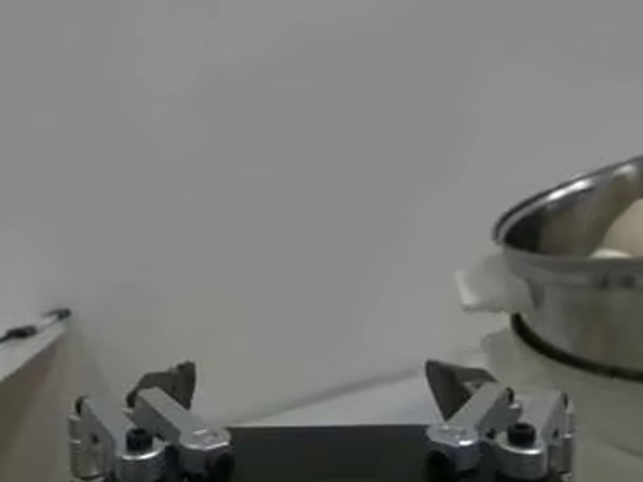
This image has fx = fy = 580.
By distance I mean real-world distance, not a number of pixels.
Q: What is the distance between point [289, 389] and point [72, 144], measured point to point? No need to be exact.
A: About 17 inches
Q: Do you think point [419, 223] or point [594, 449] is closer to the camera?
A: Point [594, 449]
Q: Work out how far point [72, 144] is from the camera's viewpoint. No need to be exact.
A: About 28 inches
Q: Give me the depth of point [184, 120]. No need to be exact.
A: About 28 inches
